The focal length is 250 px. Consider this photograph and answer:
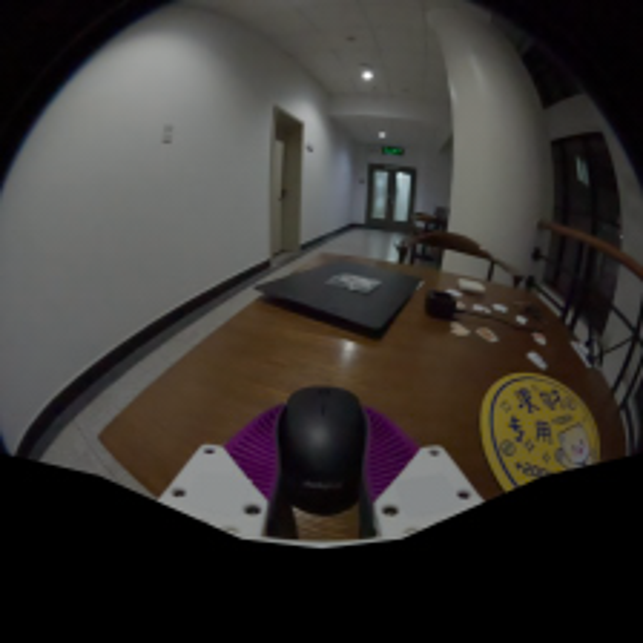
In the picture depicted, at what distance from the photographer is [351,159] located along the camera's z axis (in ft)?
18.298

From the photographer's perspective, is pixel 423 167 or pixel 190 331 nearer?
pixel 190 331

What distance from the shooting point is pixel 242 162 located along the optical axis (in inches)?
80.62

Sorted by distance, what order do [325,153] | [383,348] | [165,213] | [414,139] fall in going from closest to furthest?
1. [383,348]
2. [165,213]
3. [325,153]
4. [414,139]

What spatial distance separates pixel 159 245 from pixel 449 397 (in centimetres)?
190.1

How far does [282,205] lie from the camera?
356.5cm

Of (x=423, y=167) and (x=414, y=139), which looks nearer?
(x=414, y=139)

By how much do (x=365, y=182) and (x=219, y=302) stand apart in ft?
19.584

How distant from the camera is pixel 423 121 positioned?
3.253 m

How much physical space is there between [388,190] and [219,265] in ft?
19.036

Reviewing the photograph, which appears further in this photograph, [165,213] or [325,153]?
[325,153]

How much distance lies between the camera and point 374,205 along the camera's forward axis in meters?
6.545

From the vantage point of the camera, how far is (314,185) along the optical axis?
391.2 centimetres

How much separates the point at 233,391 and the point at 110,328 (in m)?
1.611

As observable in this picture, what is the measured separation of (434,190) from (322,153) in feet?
11.843

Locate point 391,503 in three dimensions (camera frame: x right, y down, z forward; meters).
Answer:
(0.024, 0.062, 0.066)

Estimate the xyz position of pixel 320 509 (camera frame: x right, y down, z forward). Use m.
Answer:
(-0.001, 0.094, 0.099)

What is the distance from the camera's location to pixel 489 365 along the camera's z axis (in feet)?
0.883

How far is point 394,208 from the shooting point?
6.389 meters

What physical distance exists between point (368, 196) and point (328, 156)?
2647 millimetres

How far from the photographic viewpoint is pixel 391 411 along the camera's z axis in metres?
0.212

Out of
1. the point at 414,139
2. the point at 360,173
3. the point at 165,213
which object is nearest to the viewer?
the point at 165,213

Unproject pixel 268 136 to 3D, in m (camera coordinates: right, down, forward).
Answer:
(-0.614, -2.110, 2.249)
